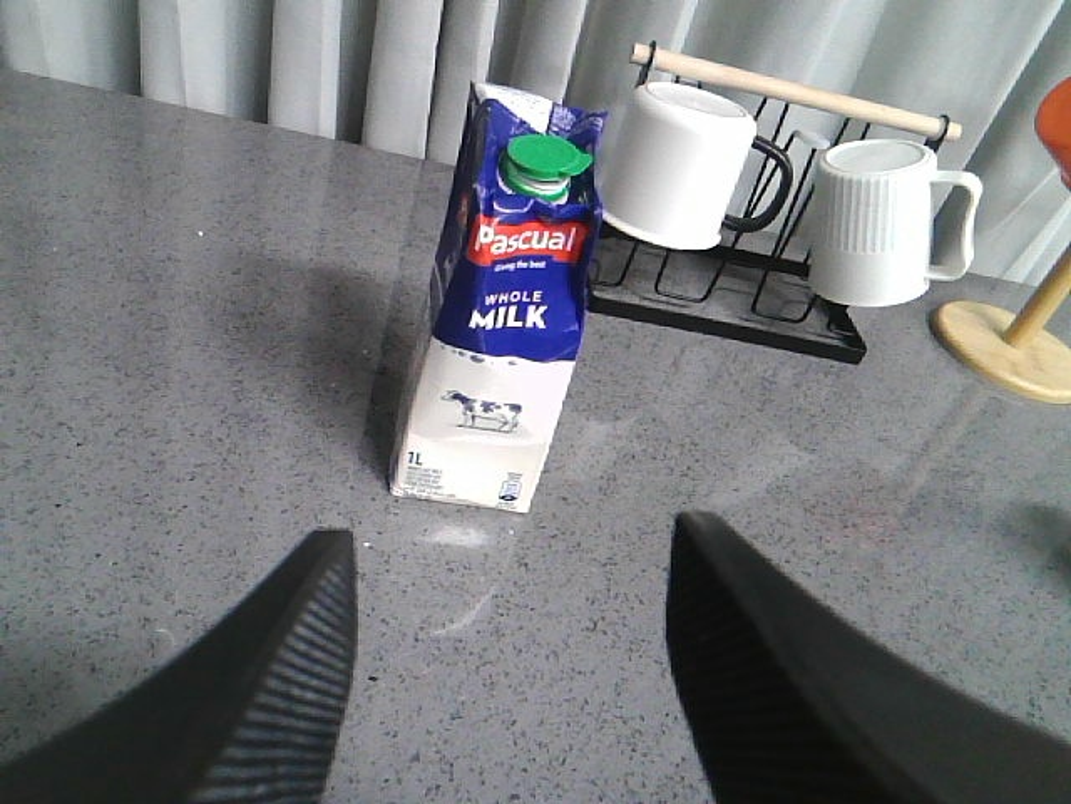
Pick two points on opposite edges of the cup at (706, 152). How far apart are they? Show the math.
Real size ≈ 10.7 cm
Edge pixels: (669, 247), (727, 99)
Size in the image = √((727 - 669)² + (247 - 99)²) = 159 px
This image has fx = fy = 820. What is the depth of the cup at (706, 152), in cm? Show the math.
Depth = focal length × real size / size in the image = 820 × 10.7 / 159 = 55.2 cm
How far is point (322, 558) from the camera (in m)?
0.105
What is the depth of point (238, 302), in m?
0.520
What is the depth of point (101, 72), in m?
0.697
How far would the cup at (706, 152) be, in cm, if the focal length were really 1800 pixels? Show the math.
Depth = focal length × real size / size in the image = 1800 × 10.7 / 159 = 121.1 cm
